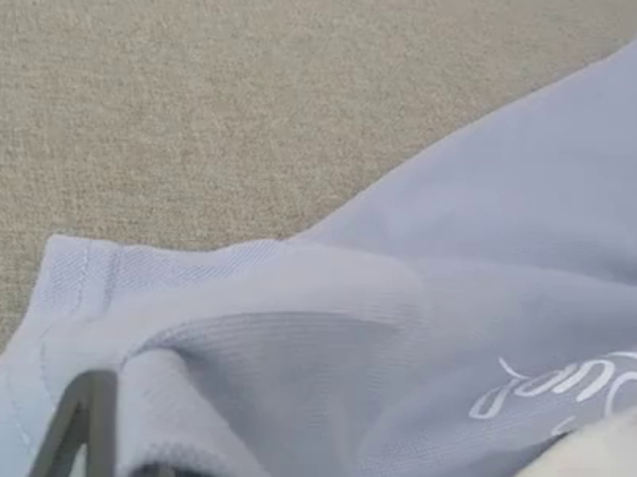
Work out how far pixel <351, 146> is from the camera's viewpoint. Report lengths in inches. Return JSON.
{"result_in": 11.7}
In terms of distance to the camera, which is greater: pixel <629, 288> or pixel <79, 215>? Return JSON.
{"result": "pixel <629, 288>"}
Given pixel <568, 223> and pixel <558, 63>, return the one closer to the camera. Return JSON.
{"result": "pixel <568, 223>"}
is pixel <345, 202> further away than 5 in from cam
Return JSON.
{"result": true}
